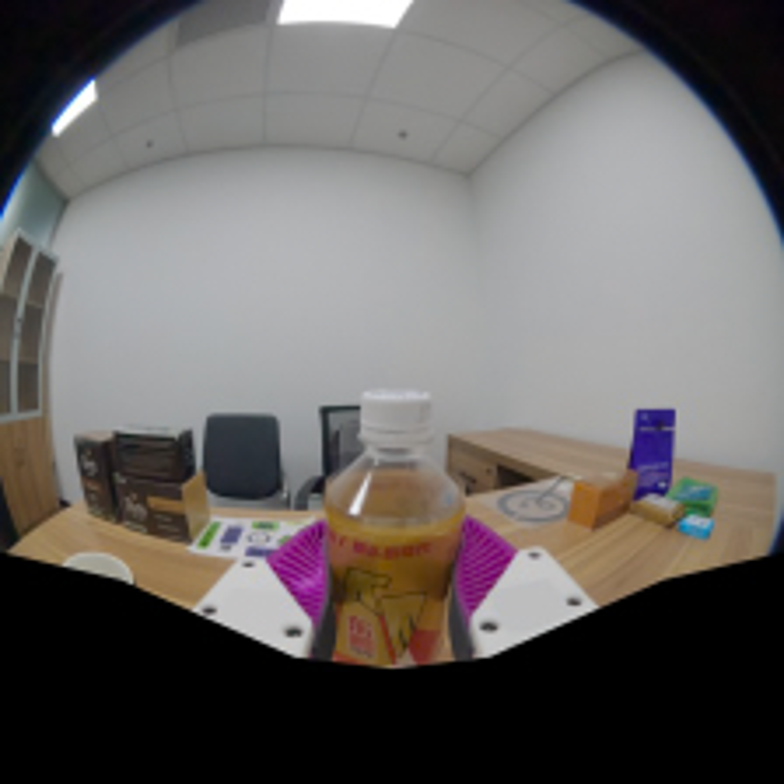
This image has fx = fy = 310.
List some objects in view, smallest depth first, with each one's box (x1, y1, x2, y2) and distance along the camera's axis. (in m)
- black and brown box: [116, 472, 210, 542], 0.334 m
- printed paper sheet: [189, 518, 315, 560], 0.386 m
- orange box: [567, 469, 637, 528], 0.390 m
- wooden cabinet: [448, 430, 550, 494], 1.198 m
- black office chair: [203, 413, 290, 508], 1.247 m
- black office chair: [294, 406, 364, 511], 1.322 m

